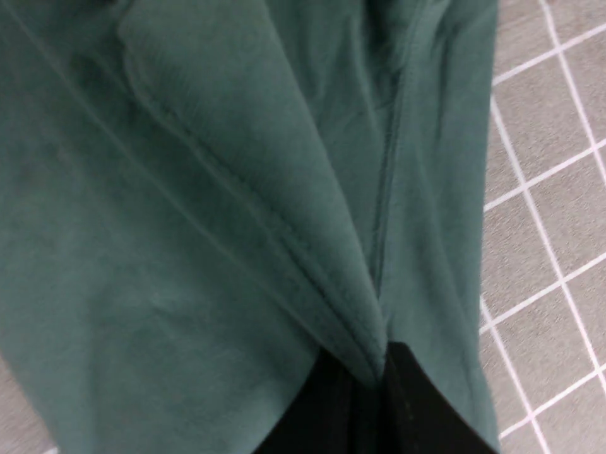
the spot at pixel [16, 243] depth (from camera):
21.6 cm.
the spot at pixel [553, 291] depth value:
26.2 cm.
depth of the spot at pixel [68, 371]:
22.3 cm.
